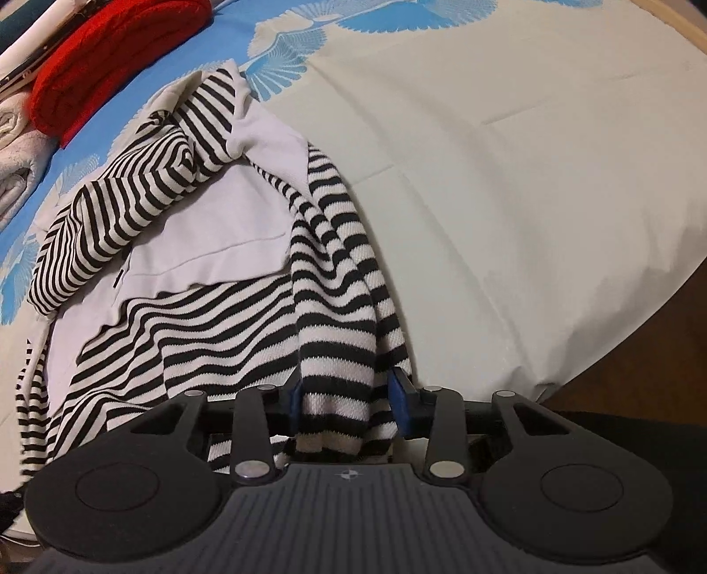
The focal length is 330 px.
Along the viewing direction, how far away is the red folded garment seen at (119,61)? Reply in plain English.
The depth is 21.0 inches.
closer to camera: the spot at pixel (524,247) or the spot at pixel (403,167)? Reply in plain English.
The spot at pixel (524,247) is nearer the lens.
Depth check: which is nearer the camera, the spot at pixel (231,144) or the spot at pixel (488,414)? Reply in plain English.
The spot at pixel (488,414) is closer to the camera.
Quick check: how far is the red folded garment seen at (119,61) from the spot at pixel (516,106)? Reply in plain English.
Approximately 36.6 inches.
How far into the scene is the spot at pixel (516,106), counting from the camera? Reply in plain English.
Its depth is about 9.1 inches.
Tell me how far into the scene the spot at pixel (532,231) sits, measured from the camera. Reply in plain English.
Maybe 7.5 inches.
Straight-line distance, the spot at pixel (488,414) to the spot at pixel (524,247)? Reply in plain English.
roughly 5.6 inches
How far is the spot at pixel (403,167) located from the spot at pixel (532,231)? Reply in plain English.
Roughly 4.2 inches.
